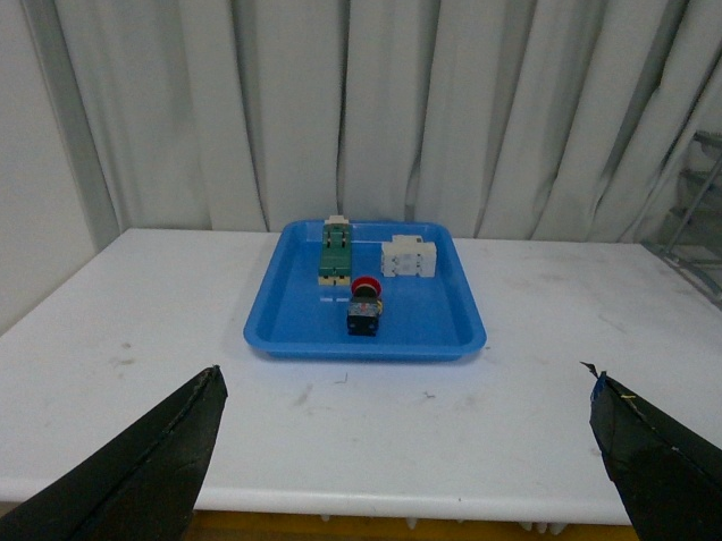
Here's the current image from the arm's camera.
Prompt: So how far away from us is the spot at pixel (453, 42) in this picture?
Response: 58.1 centimetres

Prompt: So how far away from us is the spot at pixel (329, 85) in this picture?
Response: 61.5 centimetres

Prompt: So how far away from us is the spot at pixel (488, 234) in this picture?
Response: 75.5 centimetres

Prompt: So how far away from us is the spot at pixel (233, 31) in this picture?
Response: 57.8 centimetres

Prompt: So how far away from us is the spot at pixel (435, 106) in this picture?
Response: 63.1 centimetres

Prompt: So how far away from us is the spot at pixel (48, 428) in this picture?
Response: 40.9 centimetres

